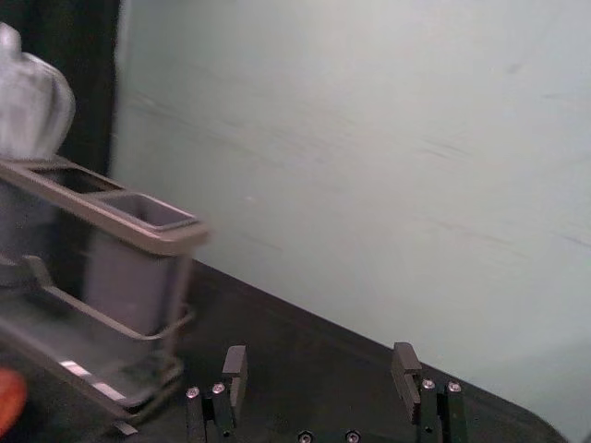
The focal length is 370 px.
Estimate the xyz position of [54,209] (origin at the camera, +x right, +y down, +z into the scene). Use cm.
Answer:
(-22.7, -1.3, 34.0)

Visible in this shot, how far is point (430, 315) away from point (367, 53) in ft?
1.84

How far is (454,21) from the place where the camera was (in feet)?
2.15

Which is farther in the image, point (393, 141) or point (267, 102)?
point (267, 102)

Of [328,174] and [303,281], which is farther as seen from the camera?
[303,281]

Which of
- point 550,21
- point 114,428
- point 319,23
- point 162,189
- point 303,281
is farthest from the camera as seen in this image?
point 162,189

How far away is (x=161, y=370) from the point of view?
0.30 meters

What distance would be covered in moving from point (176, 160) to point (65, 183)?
24.26 inches

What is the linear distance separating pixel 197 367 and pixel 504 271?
2.035ft

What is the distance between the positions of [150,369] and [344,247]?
1.872 ft

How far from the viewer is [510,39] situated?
634 millimetres

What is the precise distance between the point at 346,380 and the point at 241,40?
71.5 centimetres

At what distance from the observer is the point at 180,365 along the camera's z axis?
0.34 meters

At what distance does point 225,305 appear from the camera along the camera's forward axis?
0.49 meters

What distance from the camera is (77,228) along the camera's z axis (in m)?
0.33

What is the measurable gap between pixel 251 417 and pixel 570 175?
67.2 centimetres

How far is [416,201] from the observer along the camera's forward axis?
743 millimetres

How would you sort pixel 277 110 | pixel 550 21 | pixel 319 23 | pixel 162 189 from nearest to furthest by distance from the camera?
pixel 550 21, pixel 319 23, pixel 277 110, pixel 162 189

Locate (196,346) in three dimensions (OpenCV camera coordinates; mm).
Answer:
(-110, 139, 404)

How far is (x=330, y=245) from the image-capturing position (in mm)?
824

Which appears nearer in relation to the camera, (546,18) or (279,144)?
(546,18)

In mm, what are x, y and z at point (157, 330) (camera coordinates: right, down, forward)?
(-108, 85, 285)

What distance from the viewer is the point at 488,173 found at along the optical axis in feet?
2.26
